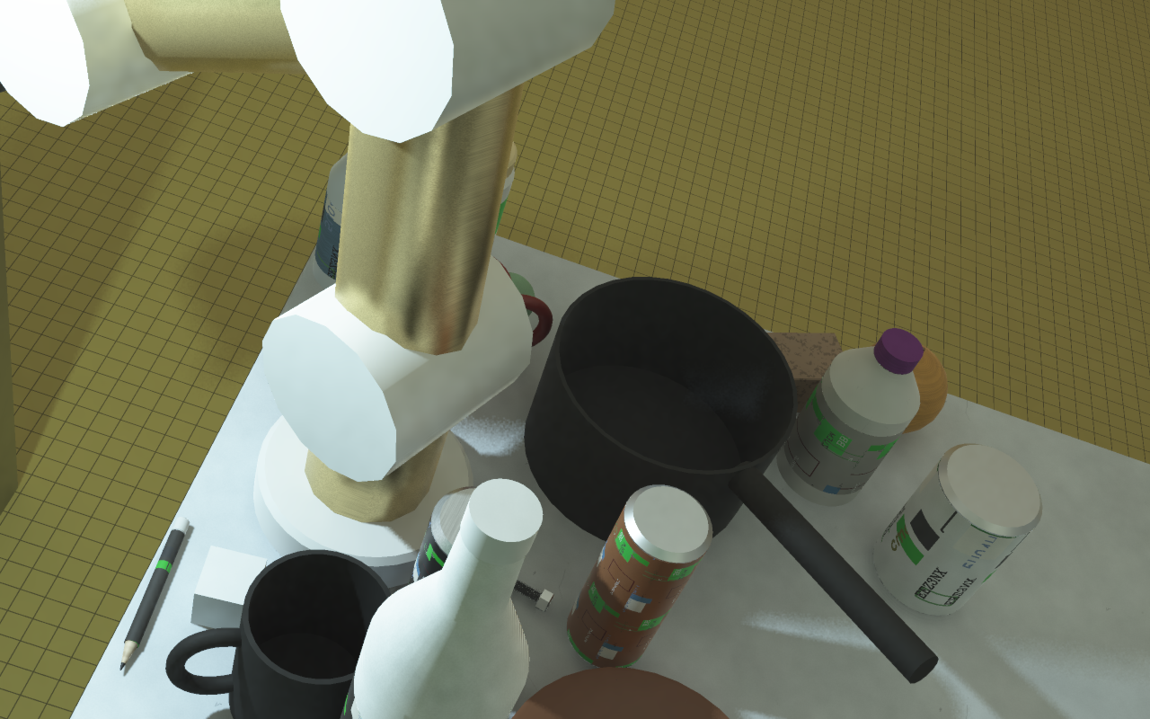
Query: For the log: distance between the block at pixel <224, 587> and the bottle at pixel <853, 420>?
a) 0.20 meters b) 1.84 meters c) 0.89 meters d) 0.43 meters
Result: d
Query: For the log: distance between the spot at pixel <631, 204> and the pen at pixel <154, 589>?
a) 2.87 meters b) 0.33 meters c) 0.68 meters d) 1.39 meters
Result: d
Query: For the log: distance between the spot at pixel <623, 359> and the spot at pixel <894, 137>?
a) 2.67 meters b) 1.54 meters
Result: b
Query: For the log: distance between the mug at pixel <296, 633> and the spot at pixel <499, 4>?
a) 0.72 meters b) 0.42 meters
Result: b
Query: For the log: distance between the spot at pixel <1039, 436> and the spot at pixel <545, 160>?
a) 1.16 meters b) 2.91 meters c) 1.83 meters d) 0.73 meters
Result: a
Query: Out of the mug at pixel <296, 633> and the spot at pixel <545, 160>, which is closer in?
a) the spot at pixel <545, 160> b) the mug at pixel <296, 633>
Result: b
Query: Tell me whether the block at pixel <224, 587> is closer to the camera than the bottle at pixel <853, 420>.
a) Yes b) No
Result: a
